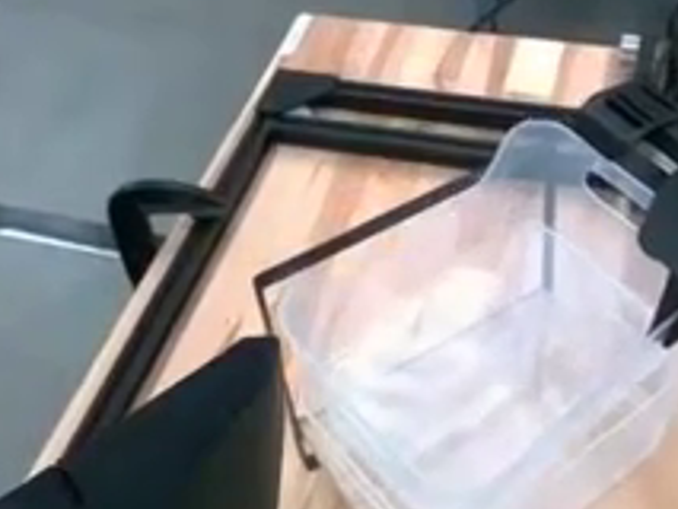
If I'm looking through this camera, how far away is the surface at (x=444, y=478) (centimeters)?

Roughly 61.9 centimeters.

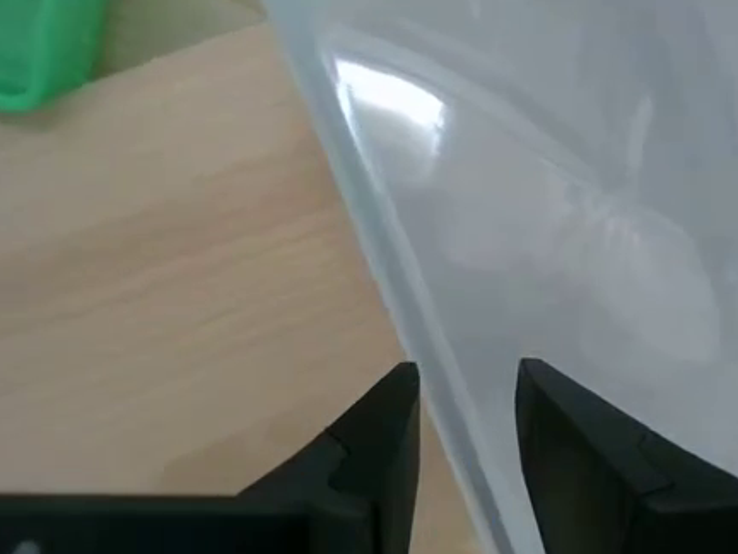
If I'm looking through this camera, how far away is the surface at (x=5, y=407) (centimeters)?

Roughly 19.6 centimeters.

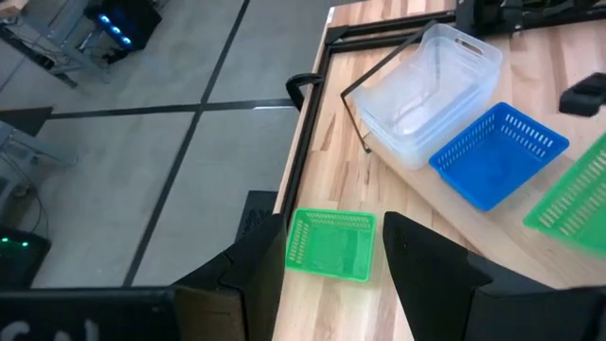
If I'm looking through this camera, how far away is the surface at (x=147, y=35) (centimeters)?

Roughly 323.9 centimeters.

